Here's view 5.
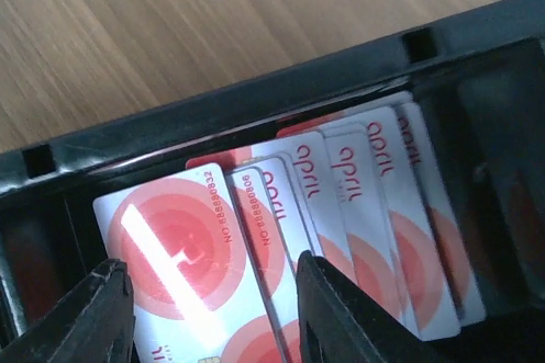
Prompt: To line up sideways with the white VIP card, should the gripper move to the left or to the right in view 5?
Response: right

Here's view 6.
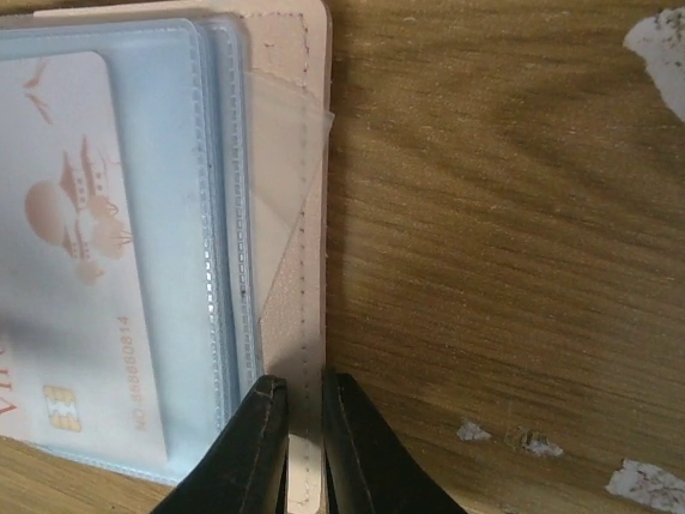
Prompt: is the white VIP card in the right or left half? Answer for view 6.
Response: left

